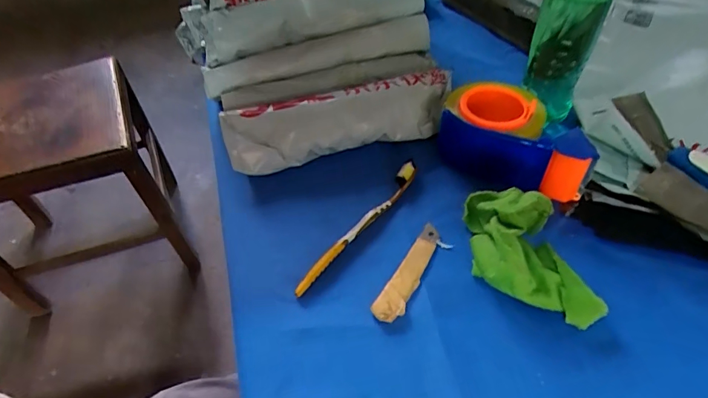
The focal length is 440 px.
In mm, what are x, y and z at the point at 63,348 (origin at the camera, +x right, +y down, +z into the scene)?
(-685, 353, 1036)

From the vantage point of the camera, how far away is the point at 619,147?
1.535 feet

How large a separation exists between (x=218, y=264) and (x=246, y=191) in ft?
2.662

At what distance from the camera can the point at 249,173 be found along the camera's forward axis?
47.0cm

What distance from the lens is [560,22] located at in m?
0.399

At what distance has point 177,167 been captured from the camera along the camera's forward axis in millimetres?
1486

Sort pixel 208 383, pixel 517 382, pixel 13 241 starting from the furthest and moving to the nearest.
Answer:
pixel 13 241, pixel 208 383, pixel 517 382

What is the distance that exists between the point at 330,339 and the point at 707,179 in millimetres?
381

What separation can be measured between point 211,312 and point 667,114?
1.025 metres

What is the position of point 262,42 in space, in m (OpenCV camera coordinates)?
(-0.105, -0.181, 0.507)

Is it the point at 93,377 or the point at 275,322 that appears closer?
the point at 275,322

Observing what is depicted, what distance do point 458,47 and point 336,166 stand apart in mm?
259

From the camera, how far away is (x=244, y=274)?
1.313ft

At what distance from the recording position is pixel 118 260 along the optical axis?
119.1 centimetres

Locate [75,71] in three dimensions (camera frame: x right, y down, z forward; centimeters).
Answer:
(-67.3, -30.9, 106.2)

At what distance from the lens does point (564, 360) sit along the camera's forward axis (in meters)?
0.337

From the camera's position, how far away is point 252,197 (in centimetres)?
46.1

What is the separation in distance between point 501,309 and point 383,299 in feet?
0.322

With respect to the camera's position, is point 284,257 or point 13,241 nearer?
point 284,257

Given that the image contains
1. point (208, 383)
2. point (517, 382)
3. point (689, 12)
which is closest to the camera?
point (517, 382)

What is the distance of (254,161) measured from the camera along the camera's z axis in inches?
18.35

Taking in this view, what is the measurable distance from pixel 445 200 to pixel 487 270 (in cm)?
10.2

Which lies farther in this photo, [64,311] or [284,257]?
[64,311]
